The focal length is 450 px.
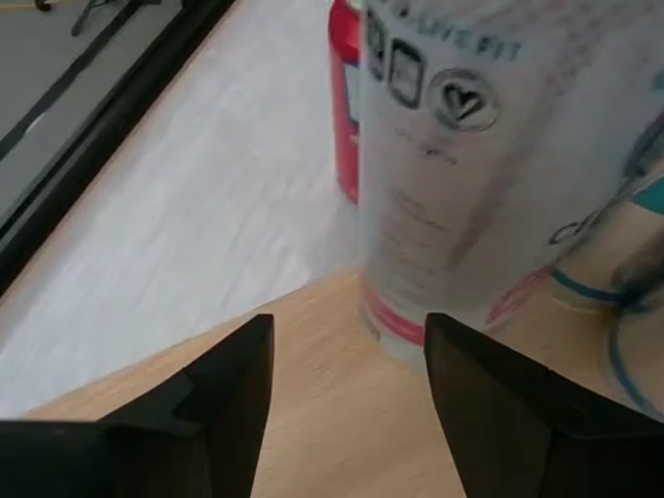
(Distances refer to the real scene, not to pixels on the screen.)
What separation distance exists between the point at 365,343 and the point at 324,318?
0.76 inches

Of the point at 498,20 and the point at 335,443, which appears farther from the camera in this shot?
the point at 335,443

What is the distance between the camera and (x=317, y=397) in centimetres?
16.5

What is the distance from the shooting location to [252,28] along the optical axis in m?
0.368

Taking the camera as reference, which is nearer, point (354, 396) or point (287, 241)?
point (354, 396)

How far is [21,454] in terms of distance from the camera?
34 mm

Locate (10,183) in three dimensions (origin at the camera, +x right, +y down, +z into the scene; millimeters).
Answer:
(-1066, -218, 1413)

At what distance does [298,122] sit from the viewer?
30.7 cm

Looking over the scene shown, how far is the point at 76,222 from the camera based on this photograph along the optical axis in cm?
27.3

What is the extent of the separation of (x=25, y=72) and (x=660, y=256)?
2177mm

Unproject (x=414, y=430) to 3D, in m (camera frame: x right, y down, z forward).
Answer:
(0.029, 0.064, 0.158)

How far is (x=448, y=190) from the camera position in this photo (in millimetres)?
89

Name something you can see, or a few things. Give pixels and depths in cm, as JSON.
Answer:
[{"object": "white-labelled can", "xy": [523, 154], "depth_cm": 7.8}]

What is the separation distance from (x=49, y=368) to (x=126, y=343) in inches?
1.67

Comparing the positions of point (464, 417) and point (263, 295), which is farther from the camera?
point (263, 295)

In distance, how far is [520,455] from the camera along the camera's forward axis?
67mm

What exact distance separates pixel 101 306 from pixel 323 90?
0.207 m

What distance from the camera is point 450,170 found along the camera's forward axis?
8.5 cm
